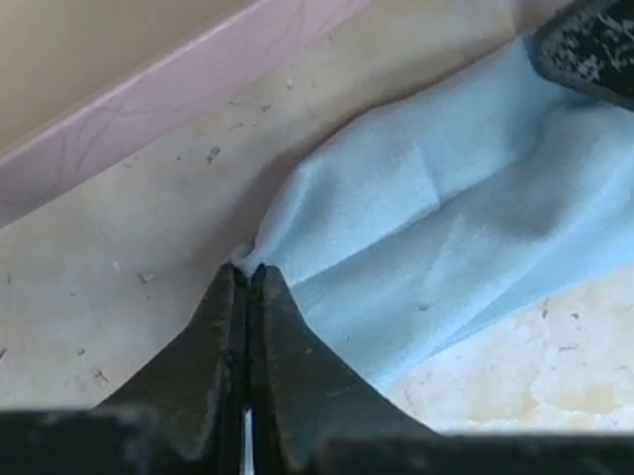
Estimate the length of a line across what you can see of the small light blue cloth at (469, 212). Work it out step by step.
Physical span ~ 5.4 cm
Endpoints: (411, 99), (519, 310)
Span in the image = sqrt((519 - 411)**2 + (310 - 99)**2) = 237 px
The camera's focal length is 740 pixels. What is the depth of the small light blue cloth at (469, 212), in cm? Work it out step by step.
Depth = focal length * physical span / span in the image = 740 * 5.4 / 237 = 16.9 cm
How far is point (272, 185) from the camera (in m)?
0.16
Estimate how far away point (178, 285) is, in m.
0.15
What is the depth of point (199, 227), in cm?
15.3
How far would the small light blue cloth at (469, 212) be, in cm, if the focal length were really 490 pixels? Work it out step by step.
Depth = focal length * physical span / span in the image = 490 * 5.4 / 237 = 11.2 cm
